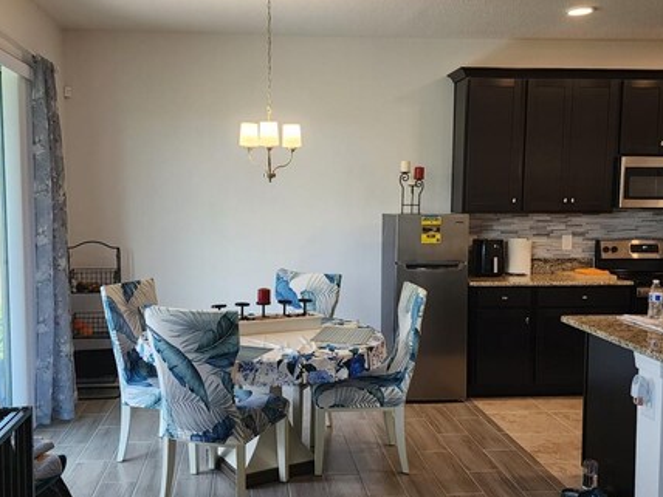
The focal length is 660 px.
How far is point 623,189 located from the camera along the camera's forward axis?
5.10 meters

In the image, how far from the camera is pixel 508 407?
15.6ft

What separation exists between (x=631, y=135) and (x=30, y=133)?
14.0 feet

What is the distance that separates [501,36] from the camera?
519 cm

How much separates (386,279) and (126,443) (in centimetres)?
227

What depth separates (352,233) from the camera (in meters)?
5.28

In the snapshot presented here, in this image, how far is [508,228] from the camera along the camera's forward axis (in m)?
5.39

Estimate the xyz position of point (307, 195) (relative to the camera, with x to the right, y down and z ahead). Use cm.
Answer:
(-19, -41, 522)

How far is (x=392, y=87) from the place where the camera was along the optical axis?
524cm

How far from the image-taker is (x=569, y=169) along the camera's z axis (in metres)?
5.08

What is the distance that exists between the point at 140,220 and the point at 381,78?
2.18m

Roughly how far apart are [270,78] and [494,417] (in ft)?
9.81

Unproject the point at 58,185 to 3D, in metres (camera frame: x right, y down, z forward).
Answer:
(-1.80, -0.42, 4.31)

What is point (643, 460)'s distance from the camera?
8.95 feet

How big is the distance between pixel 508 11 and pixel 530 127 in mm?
920

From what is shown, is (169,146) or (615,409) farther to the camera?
(169,146)

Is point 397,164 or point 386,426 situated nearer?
point 386,426

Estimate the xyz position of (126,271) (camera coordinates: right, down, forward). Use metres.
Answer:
(-1.59, 0.18, 5.08)

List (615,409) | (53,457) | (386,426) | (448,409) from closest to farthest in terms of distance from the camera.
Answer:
(53,457), (615,409), (386,426), (448,409)

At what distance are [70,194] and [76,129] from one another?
495 millimetres

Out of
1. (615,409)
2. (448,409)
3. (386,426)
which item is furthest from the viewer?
(448,409)

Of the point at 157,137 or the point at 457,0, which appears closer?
the point at 457,0

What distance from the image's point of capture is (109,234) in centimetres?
507
